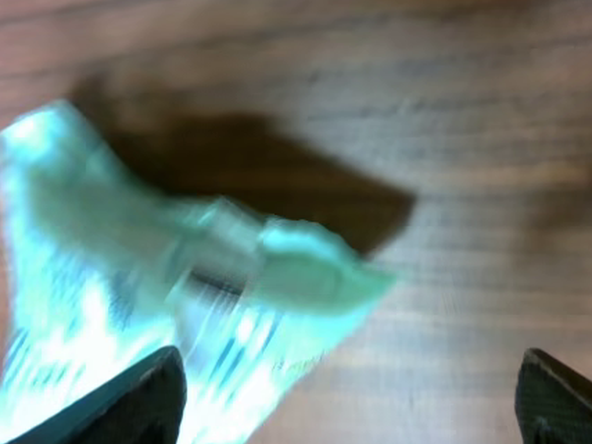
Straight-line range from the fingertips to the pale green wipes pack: 2 in.
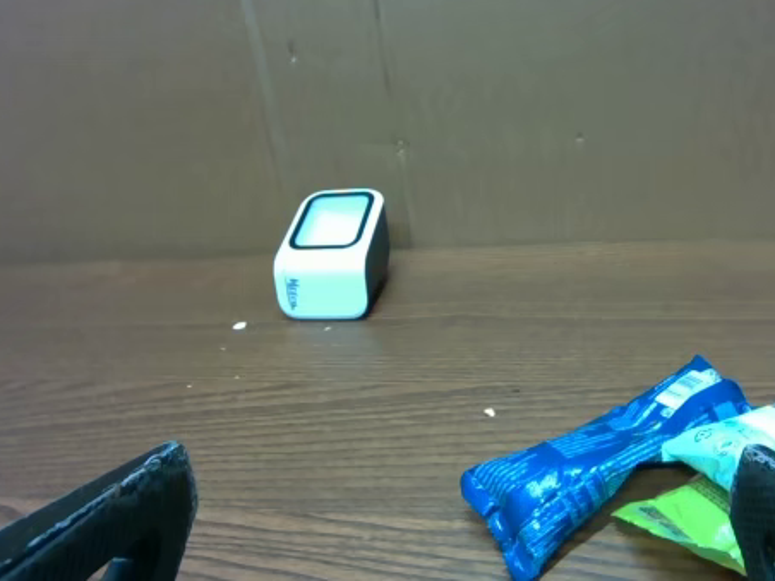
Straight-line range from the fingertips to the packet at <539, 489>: 8 in.
